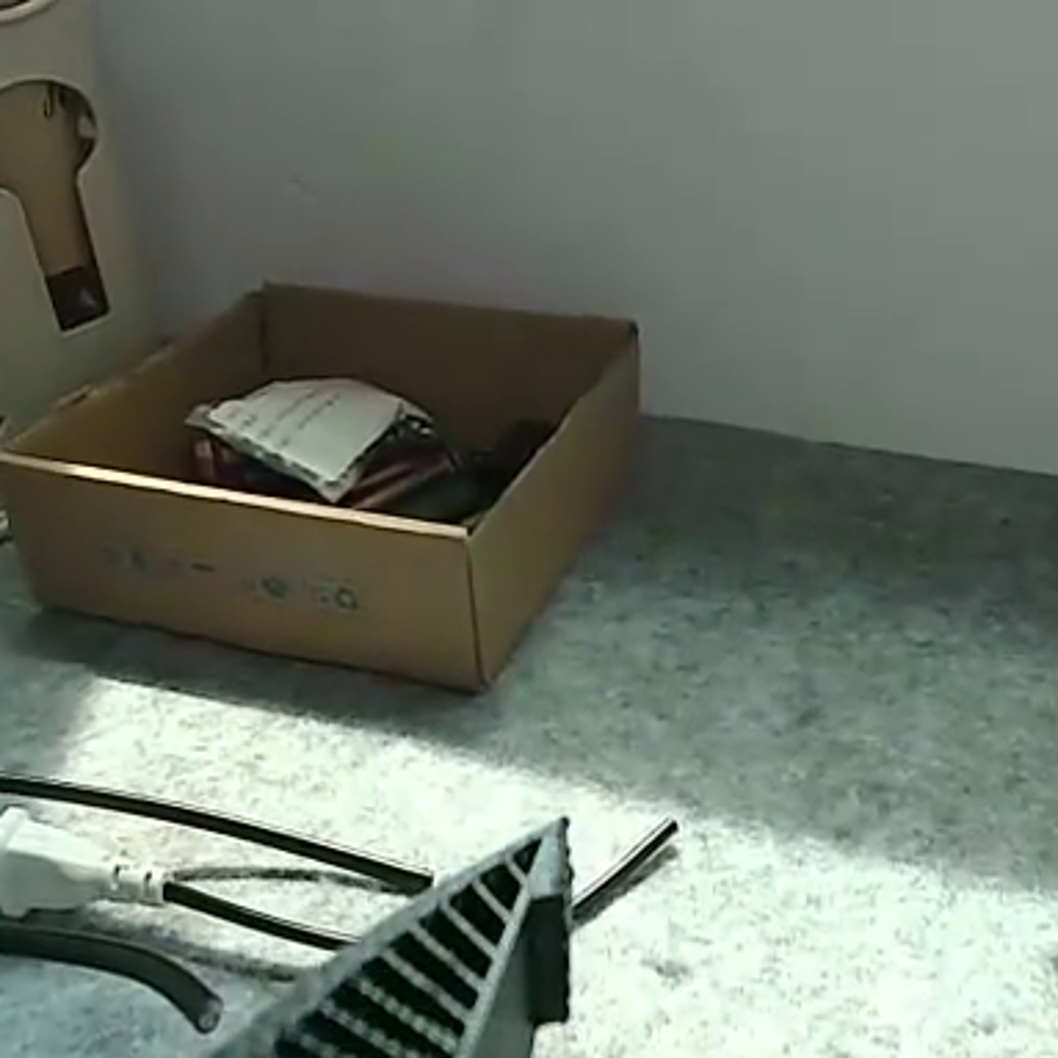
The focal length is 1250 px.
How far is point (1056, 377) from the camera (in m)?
0.426
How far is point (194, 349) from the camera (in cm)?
42.9
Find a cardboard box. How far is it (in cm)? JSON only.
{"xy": [125, 540], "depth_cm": 35.4}
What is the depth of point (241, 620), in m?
0.358
